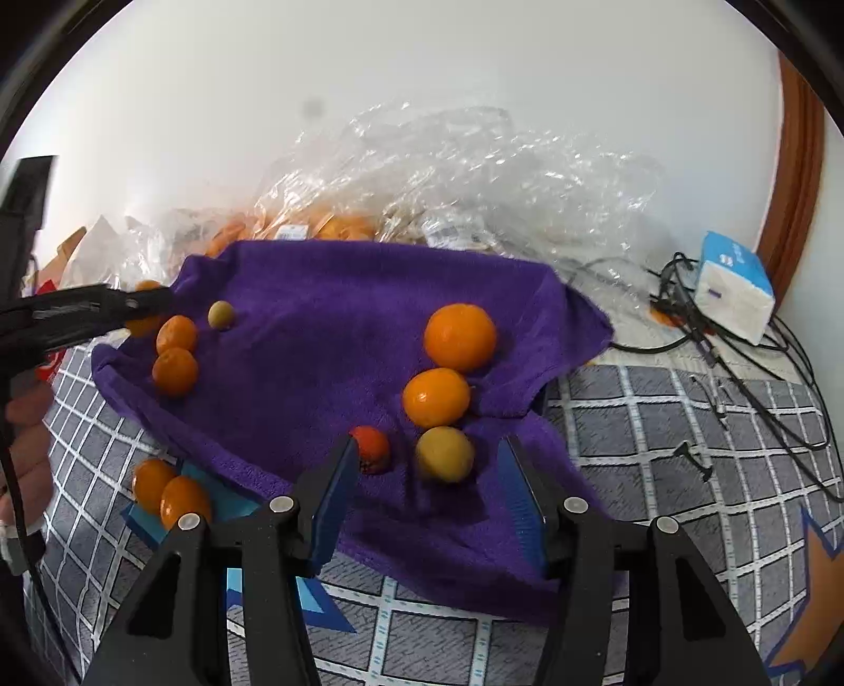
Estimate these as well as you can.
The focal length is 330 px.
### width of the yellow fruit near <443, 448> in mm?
About 27 mm

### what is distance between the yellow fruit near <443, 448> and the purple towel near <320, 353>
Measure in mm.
About 117 mm

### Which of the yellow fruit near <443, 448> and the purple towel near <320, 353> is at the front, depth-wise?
The yellow fruit

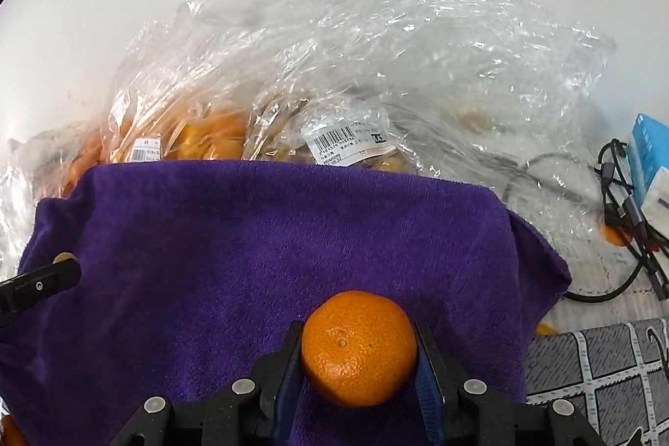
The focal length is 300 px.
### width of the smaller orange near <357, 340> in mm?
About 39 mm

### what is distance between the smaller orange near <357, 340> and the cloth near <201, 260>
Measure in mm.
About 118 mm

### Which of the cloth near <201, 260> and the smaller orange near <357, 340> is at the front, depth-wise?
The smaller orange

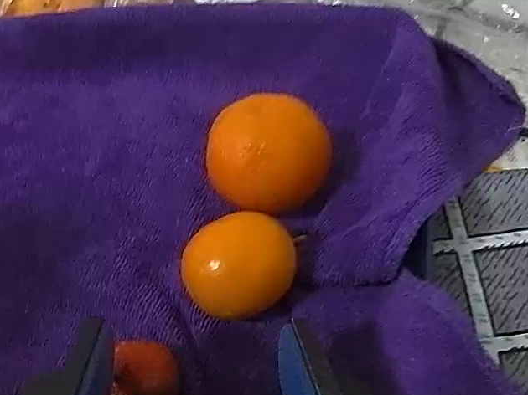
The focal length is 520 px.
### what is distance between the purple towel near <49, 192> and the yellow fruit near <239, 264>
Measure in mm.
About 101 mm

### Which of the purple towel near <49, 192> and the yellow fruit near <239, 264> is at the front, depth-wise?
The yellow fruit

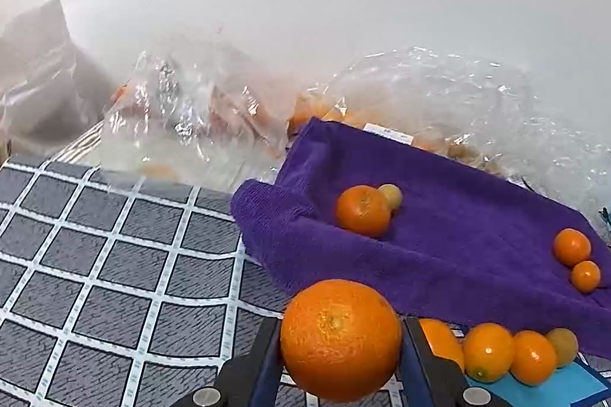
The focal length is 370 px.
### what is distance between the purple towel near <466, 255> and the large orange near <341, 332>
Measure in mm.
About 216 mm

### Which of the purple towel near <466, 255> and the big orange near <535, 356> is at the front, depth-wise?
The big orange

